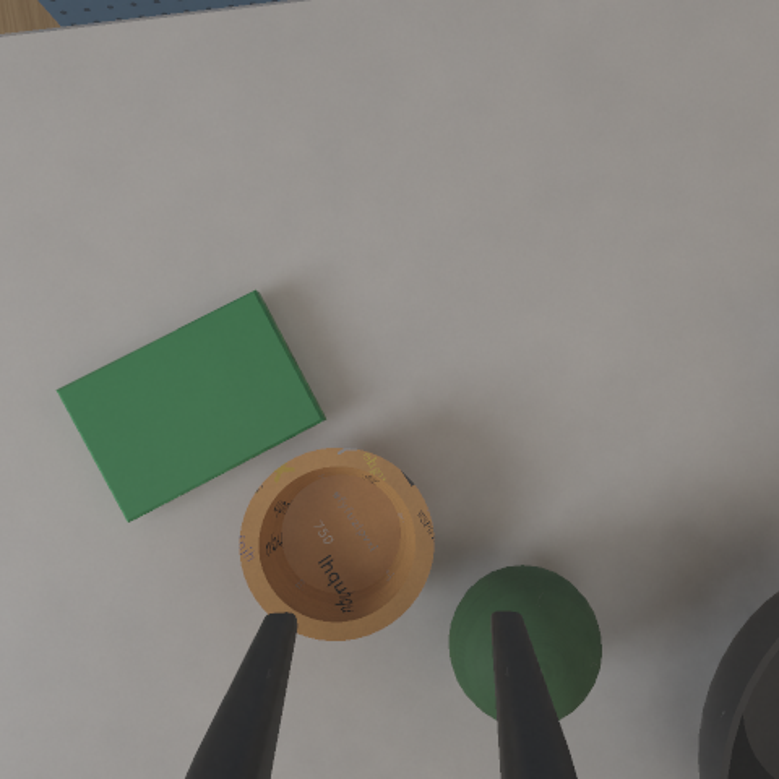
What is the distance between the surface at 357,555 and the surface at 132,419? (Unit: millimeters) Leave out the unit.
72
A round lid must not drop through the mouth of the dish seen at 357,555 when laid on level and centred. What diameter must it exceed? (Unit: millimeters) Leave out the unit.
41
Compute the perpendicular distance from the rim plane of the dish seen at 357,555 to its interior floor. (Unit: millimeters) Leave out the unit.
13
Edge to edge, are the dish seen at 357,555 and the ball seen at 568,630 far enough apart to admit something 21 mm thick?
No
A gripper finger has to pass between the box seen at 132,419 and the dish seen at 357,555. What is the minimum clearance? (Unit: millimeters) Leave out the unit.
8
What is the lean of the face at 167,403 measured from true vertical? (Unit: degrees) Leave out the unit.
90
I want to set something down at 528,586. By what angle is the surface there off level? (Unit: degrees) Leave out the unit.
63
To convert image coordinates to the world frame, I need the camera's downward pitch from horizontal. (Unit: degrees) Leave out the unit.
89
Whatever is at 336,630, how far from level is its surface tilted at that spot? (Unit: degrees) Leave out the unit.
2
